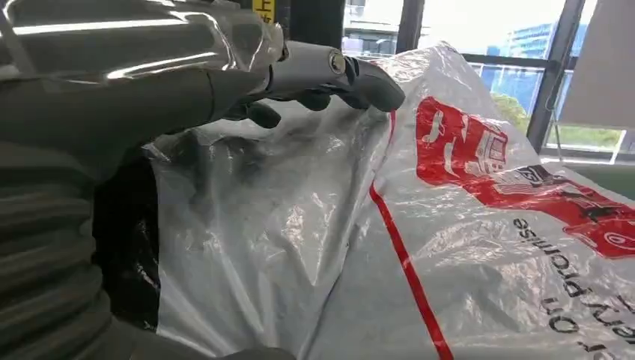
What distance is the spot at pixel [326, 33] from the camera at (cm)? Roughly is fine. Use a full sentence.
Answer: The distance between the lens and the spot at pixel [326, 33] is 30 cm.
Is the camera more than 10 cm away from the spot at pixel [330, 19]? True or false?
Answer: True.
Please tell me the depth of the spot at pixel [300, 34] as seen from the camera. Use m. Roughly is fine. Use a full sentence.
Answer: The depth of the spot at pixel [300, 34] is 0.31 m.
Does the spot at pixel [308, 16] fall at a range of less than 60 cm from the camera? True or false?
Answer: True.
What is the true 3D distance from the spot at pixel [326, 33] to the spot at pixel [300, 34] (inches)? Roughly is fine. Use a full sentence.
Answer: distance from the spot at pixel [326, 33] to the spot at pixel [300, 34] is roughly 1 in
